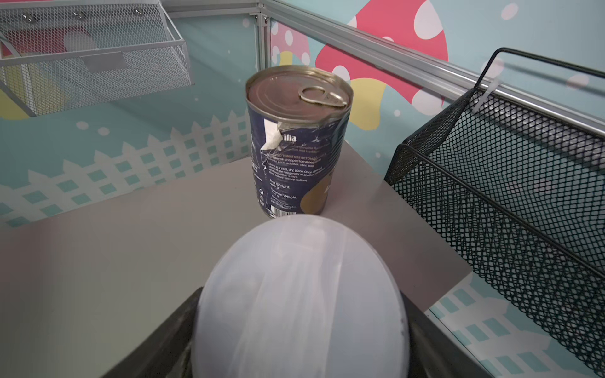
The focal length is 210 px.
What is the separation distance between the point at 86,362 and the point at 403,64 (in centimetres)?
44.7

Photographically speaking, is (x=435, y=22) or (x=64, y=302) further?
(x=435, y=22)

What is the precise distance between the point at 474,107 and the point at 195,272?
358mm

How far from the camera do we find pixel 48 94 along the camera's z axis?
320 mm

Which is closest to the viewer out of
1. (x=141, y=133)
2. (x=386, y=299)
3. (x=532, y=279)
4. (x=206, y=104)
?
(x=386, y=299)

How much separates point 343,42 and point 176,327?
0.45 meters

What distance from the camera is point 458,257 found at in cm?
19.1

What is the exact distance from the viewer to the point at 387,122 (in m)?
0.42

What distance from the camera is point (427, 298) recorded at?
6.58 inches

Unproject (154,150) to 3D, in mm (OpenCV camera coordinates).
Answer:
(-416, -81, 615)

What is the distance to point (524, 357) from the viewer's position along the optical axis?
1.225 feet

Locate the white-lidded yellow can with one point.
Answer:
(301,261)

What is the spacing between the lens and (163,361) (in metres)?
0.07

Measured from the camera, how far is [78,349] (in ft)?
0.44

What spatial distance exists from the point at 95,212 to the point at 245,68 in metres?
0.57

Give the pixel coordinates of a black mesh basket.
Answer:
(507, 196)

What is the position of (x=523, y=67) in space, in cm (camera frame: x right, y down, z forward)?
(26.9, -12.5, 25.0)

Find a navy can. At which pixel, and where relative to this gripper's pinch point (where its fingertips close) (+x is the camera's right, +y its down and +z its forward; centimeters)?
[295, 140], offset (0.0, -7.3, 3.5)

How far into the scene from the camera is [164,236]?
18.5 cm

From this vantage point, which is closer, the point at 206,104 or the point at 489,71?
the point at 489,71
